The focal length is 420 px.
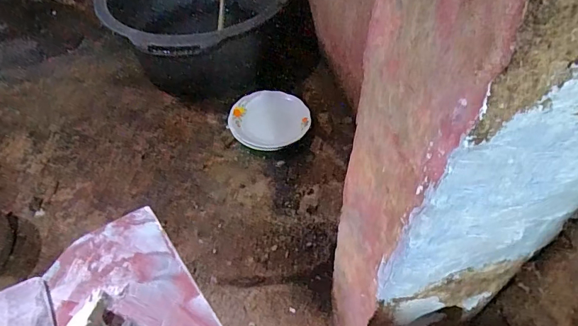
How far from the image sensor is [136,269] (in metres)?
0.263

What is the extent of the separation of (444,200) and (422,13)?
0.434 feet

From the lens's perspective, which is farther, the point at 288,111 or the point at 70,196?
the point at 288,111

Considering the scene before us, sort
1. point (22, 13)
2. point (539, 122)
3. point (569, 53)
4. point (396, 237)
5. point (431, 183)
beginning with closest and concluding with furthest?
point (569, 53), point (539, 122), point (431, 183), point (396, 237), point (22, 13)

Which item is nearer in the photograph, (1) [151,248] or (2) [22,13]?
(1) [151,248]

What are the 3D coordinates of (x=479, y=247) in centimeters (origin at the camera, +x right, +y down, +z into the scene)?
(18.0, 8.0, 39.7)

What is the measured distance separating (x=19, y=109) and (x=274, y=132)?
644mm

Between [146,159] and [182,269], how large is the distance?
2.808ft

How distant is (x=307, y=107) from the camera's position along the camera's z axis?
44.25 inches

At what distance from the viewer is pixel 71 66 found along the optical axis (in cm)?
118.9

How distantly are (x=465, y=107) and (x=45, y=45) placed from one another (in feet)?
3.948

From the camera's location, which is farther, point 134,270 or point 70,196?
point 70,196

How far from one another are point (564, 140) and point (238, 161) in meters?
0.861

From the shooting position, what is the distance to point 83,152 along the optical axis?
1071 mm

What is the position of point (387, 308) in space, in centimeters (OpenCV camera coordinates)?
(11.7, 17.4, 50.1)

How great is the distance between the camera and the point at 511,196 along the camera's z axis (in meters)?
0.320

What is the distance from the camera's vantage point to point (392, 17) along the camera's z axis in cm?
29.5

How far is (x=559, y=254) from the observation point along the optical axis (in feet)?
1.439

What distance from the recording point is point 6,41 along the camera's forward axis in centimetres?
101.4

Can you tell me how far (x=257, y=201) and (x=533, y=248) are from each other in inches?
24.95

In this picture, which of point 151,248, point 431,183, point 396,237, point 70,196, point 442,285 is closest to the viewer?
point 151,248

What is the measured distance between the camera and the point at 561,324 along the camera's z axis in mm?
468

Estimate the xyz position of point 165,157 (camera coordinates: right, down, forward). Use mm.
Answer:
(-316, -14, 1074)
